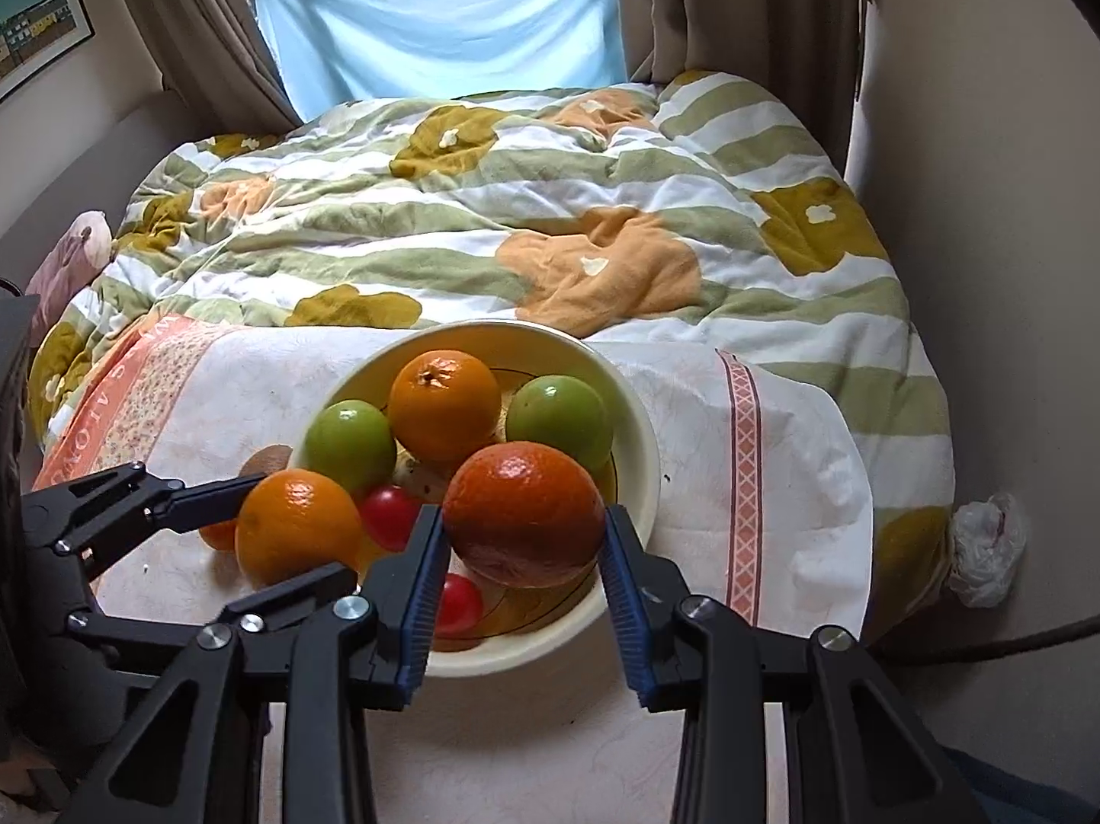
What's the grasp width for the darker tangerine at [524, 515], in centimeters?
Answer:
Somewhere near 3.7 centimeters.
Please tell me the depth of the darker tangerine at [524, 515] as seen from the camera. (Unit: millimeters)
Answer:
Approximately 96 millimeters.
